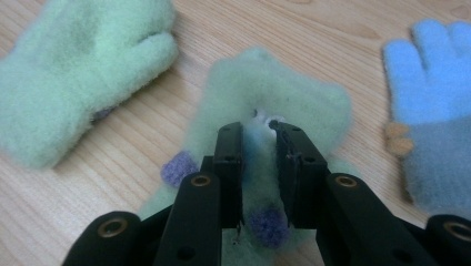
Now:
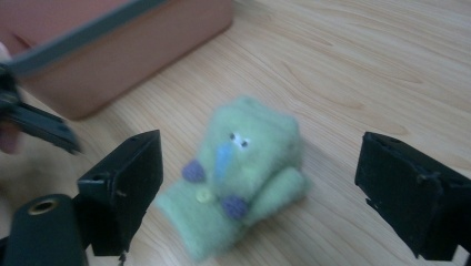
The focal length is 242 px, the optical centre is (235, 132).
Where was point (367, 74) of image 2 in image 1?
out of view
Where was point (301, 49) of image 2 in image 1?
out of view
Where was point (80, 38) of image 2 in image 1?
out of view
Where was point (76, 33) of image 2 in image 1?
out of view
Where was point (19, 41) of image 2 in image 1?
out of view
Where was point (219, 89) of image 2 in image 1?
out of view
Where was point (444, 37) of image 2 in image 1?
out of view
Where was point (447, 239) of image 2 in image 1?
on the gripper
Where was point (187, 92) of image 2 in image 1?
out of view
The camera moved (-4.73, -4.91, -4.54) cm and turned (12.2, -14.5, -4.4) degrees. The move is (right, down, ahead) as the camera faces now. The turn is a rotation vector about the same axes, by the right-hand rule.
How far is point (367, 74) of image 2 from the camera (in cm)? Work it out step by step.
Same point in image 1: out of view, so can't triangulate
Depth ≈ 24.8 cm
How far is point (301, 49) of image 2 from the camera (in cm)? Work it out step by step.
Same point in image 1: out of view, so can't triangulate
Depth ≈ 28.3 cm
